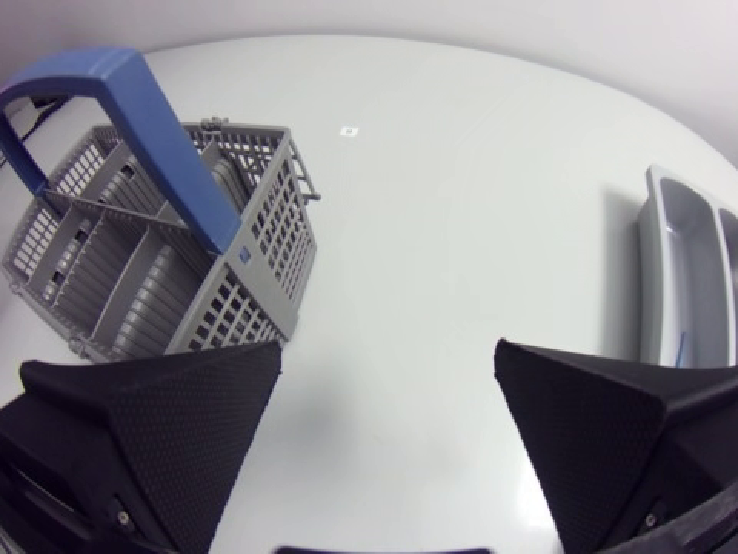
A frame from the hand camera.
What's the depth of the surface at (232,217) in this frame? 138 mm
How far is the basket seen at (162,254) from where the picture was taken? 168 mm
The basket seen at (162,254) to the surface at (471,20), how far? 531 mm
